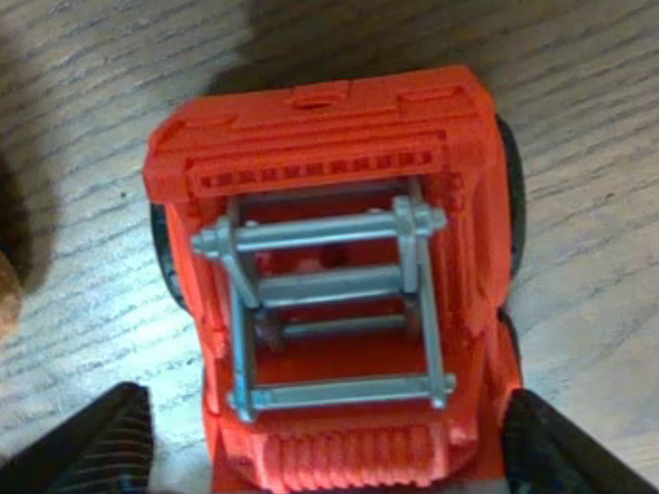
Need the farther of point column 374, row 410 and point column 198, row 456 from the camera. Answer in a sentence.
Seen from the camera, of point column 374, row 410 and point column 198, row 456 the further one is point column 198, row 456.
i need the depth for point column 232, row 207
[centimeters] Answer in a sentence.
Point column 232, row 207 lies at roughly 8.2 centimetres from the camera.
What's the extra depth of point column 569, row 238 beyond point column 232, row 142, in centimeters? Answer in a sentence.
Point column 569, row 238 is farther from the camera than point column 232, row 142 by 5.2 centimetres.
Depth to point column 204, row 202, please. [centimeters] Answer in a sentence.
Looking through the camera, point column 204, row 202 is about 8.3 centimetres away.
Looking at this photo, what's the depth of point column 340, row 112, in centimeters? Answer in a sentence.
Point column 340, row 112 appears at a camera distance of 8.8 centimetres.
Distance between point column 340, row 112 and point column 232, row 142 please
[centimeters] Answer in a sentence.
Point column 232, row 142 lies at a distance from point column 340, row 112 of about 1.6 centimetres.
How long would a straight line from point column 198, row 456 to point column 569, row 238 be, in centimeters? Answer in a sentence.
The actual distance between point column 198, row 456 and point column 569, row 238 is close to 10.7 centimetres.
